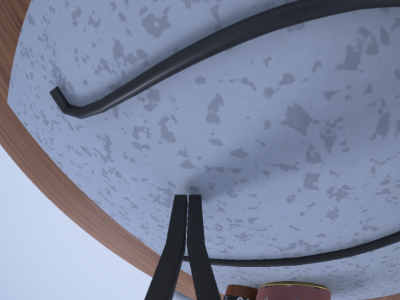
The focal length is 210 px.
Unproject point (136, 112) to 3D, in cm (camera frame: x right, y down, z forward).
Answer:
(-2.8, -1.6, 8.8)

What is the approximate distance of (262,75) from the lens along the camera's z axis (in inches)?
2.37

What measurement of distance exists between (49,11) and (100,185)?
0.413ft

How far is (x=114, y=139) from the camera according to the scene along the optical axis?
106 millimetres

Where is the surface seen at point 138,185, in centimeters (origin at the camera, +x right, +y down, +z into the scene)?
(-3.9, 2.2, 12.9)

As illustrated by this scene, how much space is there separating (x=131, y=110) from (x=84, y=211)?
0.669 ft

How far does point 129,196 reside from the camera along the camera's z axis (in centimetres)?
14.4

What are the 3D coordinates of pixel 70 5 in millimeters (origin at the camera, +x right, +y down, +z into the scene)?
(-53, -59, 61)

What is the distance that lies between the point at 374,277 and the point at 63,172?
1.010 ft

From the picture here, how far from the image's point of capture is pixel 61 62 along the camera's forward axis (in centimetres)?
8.3

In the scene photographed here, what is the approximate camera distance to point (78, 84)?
0.291 feet

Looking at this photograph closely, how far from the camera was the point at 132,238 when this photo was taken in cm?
22.3

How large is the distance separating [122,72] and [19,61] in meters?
0.090

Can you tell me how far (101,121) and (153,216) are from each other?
0.086 meters

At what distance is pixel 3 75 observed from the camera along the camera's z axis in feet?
0.363

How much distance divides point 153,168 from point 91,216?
0.586ft

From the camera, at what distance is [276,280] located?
17.5cm

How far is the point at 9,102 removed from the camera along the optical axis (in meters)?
0.131
